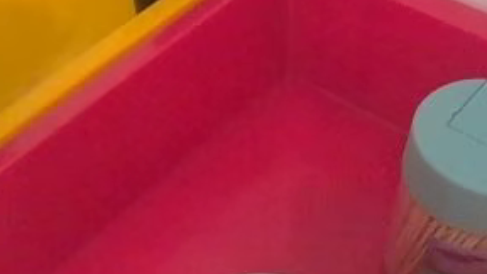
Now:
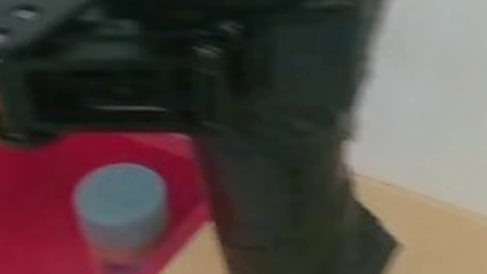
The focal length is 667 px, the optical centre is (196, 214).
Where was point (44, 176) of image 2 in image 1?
[286, 75]
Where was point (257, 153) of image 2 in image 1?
moved
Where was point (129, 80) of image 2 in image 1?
moved
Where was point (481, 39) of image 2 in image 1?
out of view
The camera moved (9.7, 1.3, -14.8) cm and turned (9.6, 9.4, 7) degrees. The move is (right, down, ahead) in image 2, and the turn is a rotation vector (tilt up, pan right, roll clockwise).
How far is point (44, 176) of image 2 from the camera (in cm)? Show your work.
In image 1: (286, 75)
Lens distortion: small
Corrected for the turn = (286, 75) rotated by (-9.6, -9.4, -7) degrees = (165, 186)
Parallax in x = 165 - 44 = 121 px
Pixels from centre = 165 - 196 = -31 px
Depth = (focal length × move right - pixels from centre × move ahead) / parallax = (667 × 9.7 - (-31) × (-14.8)) / 121 = (6469.9 - 458.8) / 121 = 6011.1 / 121 = 49.7 cm
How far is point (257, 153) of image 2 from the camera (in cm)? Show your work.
In image 1: it moved, so can't triangulate
Depth ≈ 15.1 cm
